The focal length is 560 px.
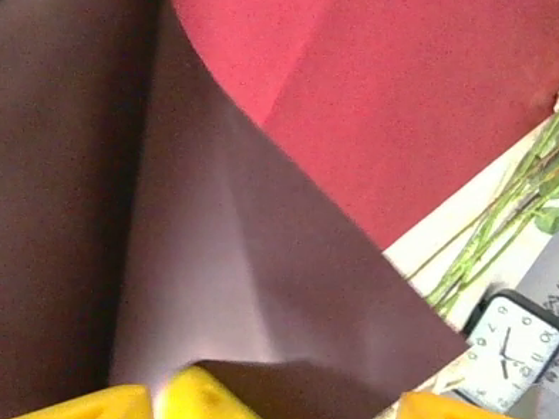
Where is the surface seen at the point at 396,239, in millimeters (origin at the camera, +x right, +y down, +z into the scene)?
(90, 23, 435)

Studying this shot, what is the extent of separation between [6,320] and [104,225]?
53 millimetres

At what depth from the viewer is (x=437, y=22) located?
1.055 feet

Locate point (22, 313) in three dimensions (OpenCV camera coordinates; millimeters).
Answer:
(-104, 42, 223)

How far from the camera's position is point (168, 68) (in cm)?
19.2

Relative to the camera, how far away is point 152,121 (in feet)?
0.667

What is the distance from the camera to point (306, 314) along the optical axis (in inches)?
6.17

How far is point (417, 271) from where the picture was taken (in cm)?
49.4

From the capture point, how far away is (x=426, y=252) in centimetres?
49.0

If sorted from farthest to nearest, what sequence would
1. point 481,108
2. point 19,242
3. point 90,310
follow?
1. point 481,108
2. point 90,310
3. point 19,242

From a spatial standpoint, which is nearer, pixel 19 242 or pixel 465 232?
pixel 19 242

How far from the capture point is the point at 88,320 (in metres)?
0.250

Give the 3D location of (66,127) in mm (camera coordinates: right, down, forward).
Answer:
(-75, -29, 196)

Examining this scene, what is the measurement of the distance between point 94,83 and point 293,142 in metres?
0.117

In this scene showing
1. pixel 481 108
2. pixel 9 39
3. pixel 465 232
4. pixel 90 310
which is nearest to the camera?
pixel 9 39

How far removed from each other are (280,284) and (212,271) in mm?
26

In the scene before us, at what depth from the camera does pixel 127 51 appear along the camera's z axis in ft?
0.648

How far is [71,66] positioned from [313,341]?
0.120m

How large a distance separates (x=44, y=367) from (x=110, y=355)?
0.033 meters

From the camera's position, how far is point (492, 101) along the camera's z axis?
0.432 metres

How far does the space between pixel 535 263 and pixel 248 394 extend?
0.773 m

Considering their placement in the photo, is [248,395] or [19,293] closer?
[248,395]

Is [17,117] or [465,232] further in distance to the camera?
[465,232]
